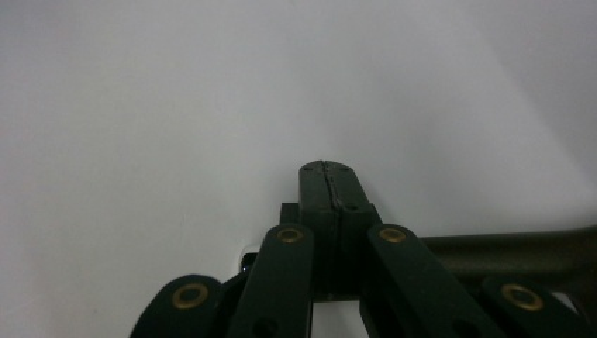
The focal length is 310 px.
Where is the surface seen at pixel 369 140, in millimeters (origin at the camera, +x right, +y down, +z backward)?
(27, -11, -117)

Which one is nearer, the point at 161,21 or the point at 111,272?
the point at 111,272

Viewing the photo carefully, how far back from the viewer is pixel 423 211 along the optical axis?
4.33 inches

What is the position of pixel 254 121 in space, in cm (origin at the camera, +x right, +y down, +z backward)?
(-1.7, -1.8, -12.1)

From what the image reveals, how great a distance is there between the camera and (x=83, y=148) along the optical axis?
123 millimetres

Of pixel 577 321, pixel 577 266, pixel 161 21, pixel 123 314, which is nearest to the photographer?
pixel 577 321

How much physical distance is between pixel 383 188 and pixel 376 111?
3.0 cm

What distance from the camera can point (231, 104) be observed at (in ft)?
0.405

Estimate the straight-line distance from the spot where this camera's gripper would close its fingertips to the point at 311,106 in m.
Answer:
0.032

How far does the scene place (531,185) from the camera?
10.9cm

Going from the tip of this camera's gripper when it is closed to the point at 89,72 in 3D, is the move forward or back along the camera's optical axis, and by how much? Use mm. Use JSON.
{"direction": "forward", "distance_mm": 18}

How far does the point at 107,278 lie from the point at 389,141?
0.117 metres

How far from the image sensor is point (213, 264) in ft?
0.365

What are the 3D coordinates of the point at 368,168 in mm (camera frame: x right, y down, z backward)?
(26, 0, -115)

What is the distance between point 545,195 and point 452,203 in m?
0.033

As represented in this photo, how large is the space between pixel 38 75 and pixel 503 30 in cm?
19.6

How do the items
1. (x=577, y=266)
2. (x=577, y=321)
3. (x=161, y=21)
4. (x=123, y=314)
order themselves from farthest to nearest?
(x=161, y=21), (x=123, y=314), (x=577, y=266), (x=577, y=321)

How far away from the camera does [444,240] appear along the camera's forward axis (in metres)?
0.088

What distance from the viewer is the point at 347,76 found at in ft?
0.402

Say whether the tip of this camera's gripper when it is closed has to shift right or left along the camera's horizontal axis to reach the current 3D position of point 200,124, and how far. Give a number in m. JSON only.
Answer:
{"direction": "left", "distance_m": 0.048}

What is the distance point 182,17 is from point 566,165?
0.163 metres

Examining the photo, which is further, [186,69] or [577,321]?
[186,69]

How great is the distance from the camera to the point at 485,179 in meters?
0.111

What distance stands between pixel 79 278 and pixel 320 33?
134mm

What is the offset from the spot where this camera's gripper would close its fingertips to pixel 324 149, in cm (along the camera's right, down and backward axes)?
(0.1, -1.4, -0.5)

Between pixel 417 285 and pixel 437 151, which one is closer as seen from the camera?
pixel 417 285

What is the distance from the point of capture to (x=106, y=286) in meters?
0.112
